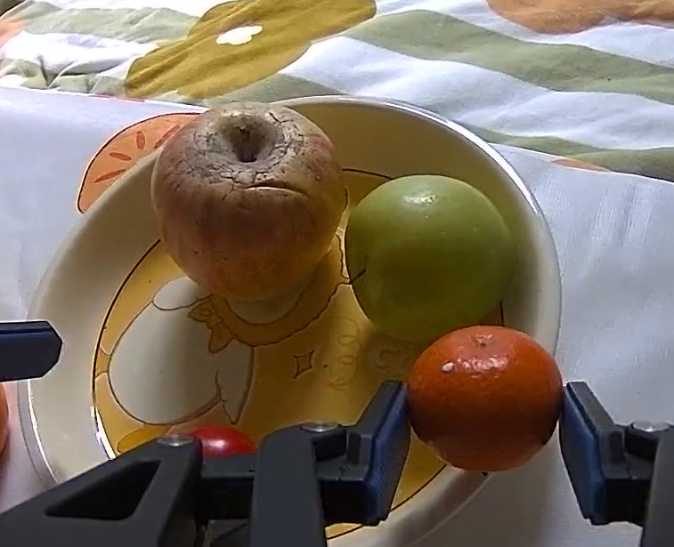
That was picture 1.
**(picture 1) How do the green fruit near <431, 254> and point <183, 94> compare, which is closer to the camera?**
the green fruit near <431, 254>

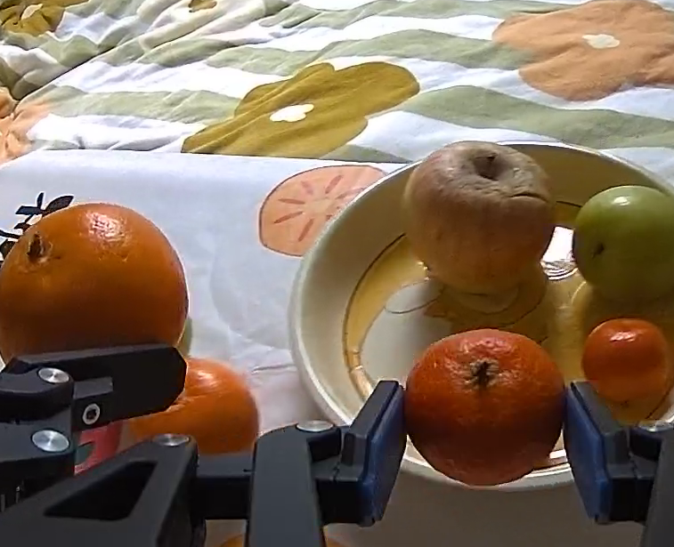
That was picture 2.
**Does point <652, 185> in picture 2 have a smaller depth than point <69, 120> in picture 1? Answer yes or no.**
yes

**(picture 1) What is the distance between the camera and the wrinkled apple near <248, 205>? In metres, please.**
~0.21 metres

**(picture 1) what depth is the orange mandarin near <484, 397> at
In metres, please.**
~0.13 metres

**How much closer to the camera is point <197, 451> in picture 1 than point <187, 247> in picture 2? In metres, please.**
0.31 metres

